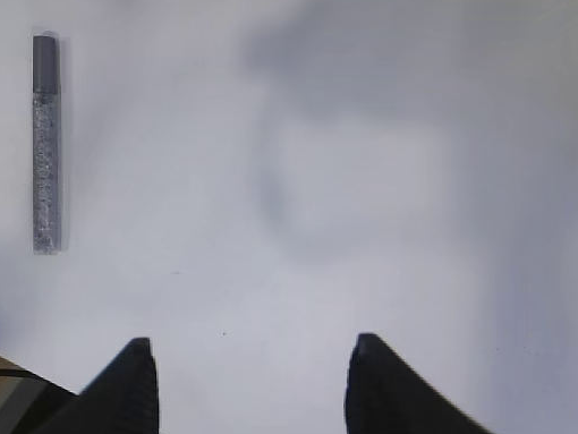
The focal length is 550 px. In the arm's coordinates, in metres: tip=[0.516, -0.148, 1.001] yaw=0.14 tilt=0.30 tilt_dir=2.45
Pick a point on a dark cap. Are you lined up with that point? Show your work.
Dark cap: at (45, 75)
Where the gripper would land: (314, 205)
Error right in the picture ≈ -0.161 m
Error up in the picture ≈ 0.073 m
Picture right, in the arm's axes = (cos(yaw), sin(yaw)) = (cos(0.14), sin(0.14)) = (0.990, 0.140)
Picture up, in the arm's axes = (-sin(yaw), cos(yaw)) = (-0.140, 0.990)
Move = error right * picture right + error up * picture up = -0.161 * (0.990, 0.140) + 0.073 * (-0.140, 0.990) = (-0.170, 0.050) m
Target = tip + move = (0.516, -0.148) + (-0.170, 0.050) = (0.346, -0.098) m
Distance to move = sqrt((-0.170)^2 + 0.050^2) = 0.177 m
Lined up (within 0.02 m)? 0.177 >= 0.02, so no
